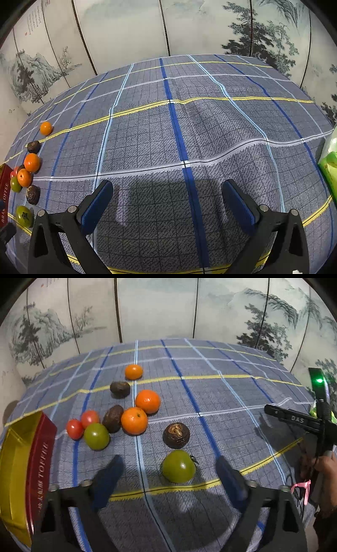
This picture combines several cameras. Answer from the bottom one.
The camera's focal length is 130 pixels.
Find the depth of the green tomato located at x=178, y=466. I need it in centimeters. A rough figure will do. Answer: about 12cm
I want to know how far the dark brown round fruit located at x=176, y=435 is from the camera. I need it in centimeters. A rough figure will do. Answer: about 16cm
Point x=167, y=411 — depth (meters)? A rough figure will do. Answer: about 0.21m
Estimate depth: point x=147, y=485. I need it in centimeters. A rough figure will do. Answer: about 13cm
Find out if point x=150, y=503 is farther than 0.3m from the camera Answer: no
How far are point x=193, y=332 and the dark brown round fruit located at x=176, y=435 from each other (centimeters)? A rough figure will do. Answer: about 87cm
